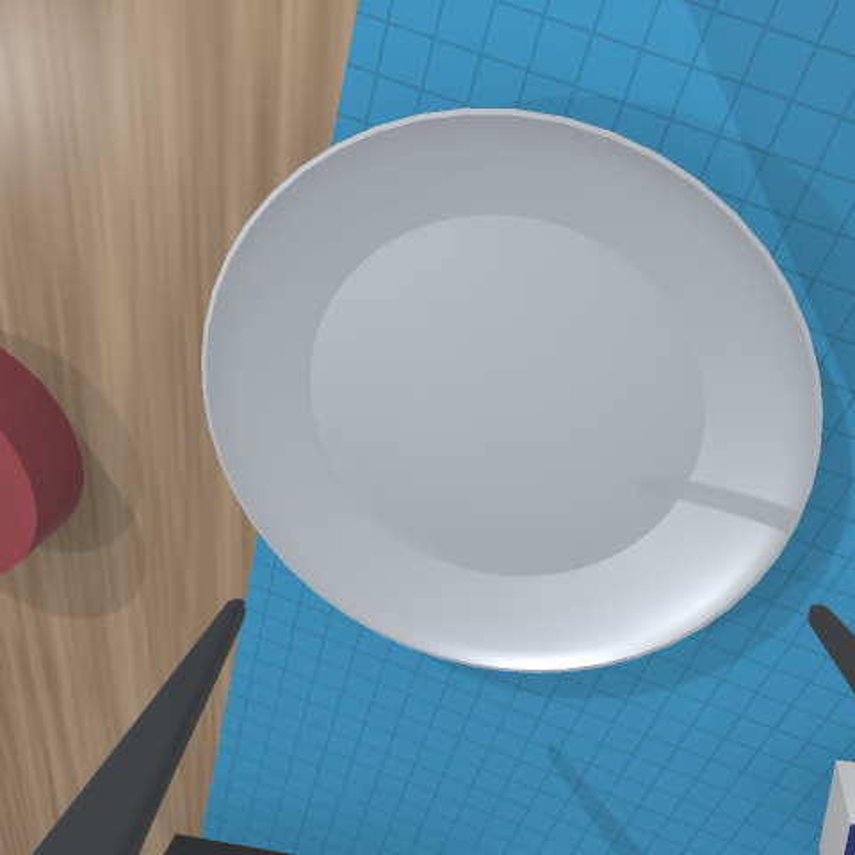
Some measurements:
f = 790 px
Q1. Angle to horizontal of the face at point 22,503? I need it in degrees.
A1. 0

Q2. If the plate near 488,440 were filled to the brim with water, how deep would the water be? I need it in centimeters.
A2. 1

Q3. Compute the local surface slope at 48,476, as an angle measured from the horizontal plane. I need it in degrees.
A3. 90

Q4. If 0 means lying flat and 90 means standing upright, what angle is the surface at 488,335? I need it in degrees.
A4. 0

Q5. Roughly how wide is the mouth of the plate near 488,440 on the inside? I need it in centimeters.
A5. 13

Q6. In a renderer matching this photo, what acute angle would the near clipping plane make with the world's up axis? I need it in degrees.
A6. 58

